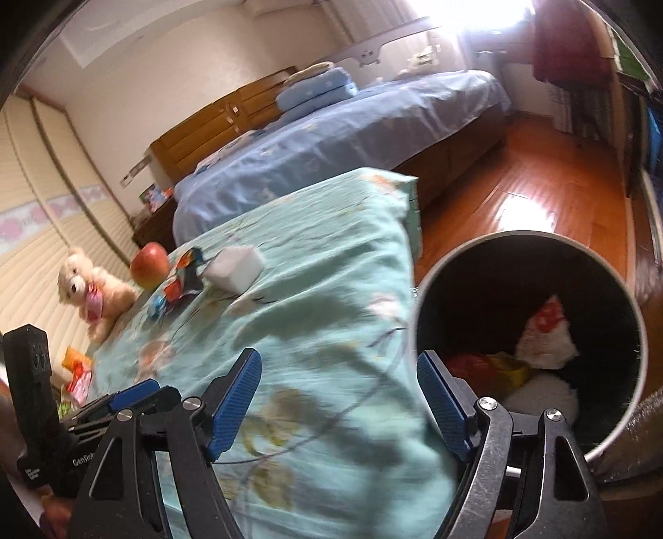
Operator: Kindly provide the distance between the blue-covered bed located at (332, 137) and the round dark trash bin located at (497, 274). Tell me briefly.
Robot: approx 59.2 cm
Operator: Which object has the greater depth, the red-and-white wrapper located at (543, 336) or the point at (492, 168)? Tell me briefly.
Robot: The point at (492, 168) is the more distant one.
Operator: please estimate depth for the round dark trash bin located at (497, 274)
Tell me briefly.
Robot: Estimated at 21.0 cm.
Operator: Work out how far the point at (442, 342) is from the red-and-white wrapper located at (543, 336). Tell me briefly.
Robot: About 11.0 cm, straight-line.
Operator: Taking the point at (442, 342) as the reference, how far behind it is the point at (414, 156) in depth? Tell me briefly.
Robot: My estimate is 58.7 cm.
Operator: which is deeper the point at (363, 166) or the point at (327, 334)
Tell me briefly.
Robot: The point at (363, 166), it's more distant.
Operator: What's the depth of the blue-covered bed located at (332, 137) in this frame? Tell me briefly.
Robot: Estimated at 62.0 cm.
